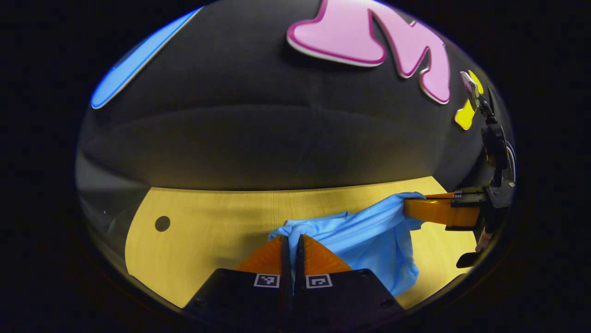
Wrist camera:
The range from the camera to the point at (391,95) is 0.148 m.
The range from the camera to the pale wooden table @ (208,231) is 0.244 m.
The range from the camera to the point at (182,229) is 0.229 m.
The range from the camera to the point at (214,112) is 0.139 m.
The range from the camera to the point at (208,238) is 0.231 m.
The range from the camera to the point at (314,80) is 0.128 m.
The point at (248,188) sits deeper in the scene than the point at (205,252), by 0.116 m.
